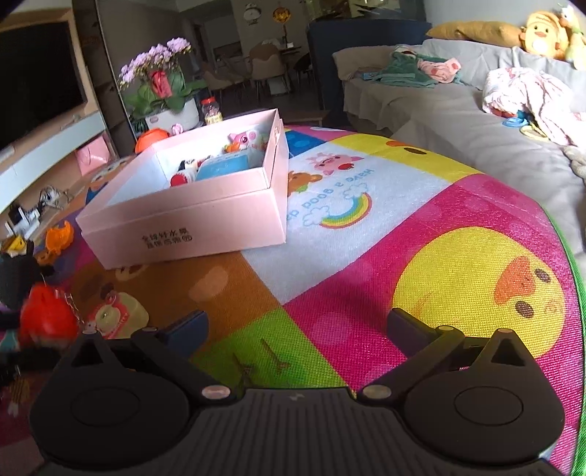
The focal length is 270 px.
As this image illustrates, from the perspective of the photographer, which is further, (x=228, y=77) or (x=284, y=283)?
(x=228, y=77)

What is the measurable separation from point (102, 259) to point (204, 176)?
0.453 ft

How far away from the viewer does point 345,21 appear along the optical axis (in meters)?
1.420

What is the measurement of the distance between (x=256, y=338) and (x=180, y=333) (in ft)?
0.236

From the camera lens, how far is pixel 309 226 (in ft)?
0.749

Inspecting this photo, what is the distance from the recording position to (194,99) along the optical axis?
1.072 metres

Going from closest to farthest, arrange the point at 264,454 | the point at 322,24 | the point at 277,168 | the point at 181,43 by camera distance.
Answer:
the point at 264,454
the point at 277,168
the point at 181,43
the point at 322,24

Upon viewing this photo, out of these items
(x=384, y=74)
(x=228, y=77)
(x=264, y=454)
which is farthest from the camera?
(x=228, y=77)

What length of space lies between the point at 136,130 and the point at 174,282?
118.37 inches

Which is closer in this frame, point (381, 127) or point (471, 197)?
point (471, 197)

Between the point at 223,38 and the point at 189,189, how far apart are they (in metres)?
5.617

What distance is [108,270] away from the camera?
0.239 meters

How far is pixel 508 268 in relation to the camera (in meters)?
0.145

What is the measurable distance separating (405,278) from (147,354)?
6.03 inches

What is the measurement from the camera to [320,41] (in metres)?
1.534

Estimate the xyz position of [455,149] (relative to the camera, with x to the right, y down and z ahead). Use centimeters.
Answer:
(38.4, -23.7, 55.0)

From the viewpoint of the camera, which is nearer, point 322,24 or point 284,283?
point 284,283

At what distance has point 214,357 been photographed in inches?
5.92

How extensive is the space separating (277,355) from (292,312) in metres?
0.031

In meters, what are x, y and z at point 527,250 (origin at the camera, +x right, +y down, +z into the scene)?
(0.169, 0.002, 0.147)

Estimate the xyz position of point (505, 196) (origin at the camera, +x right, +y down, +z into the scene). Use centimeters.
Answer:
(19.8, -4.9, 19.9)

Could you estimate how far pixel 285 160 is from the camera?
12.06 inches

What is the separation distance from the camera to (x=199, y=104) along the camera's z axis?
1137 millimetres
